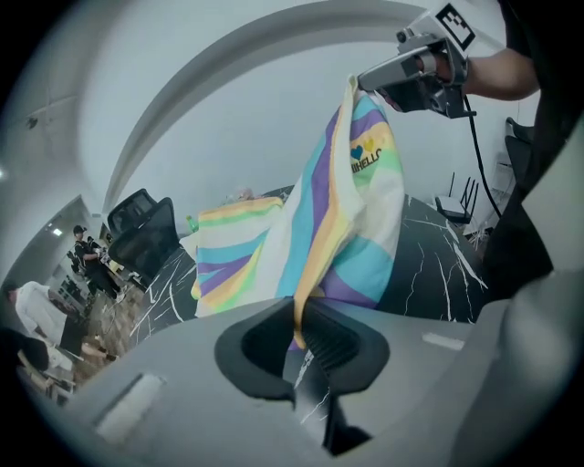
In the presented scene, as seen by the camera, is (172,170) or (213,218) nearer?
(213,218)

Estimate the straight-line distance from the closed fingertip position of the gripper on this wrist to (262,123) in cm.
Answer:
82.6

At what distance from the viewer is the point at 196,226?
72.1 cm

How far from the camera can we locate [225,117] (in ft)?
1.990

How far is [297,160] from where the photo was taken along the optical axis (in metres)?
0.734

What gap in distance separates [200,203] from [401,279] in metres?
1.315

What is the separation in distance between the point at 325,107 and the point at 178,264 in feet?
2.922

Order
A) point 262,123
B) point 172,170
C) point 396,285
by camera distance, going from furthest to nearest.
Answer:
point 172,170
point 262,123
point 396,285

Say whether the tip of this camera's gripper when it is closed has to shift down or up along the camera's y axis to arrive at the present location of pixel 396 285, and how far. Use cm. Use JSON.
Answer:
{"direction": "down", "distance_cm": 2.2}

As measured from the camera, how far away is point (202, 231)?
0.287 meters

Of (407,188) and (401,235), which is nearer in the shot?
(401,235)

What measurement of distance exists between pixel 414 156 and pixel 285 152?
2.442ft

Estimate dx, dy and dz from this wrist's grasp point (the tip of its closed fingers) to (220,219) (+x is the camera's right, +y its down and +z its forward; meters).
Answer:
(-0.185, -0.077, 0.195)

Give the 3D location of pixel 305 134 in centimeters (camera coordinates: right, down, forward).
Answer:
(5.5, -49.7, 63.7)

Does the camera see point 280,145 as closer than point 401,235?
No

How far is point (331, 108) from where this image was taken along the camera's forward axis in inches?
21.04

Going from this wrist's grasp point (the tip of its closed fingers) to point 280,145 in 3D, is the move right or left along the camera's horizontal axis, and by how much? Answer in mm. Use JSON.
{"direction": "left", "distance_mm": 86}

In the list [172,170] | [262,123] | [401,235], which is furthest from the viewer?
[172,170]

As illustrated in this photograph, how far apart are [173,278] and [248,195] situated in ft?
1.088

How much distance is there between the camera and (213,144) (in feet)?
2.341

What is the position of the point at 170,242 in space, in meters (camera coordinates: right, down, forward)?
(-0.904, 0.093, 0.800)

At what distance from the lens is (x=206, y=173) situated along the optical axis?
33.29 inches

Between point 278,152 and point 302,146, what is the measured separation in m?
0.138

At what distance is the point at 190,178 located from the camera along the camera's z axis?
2.890ft

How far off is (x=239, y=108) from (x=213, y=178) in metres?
0.497

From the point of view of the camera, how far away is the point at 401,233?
0.212m

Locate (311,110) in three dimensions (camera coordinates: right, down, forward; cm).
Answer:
(8.4, -59.0, 55.7)
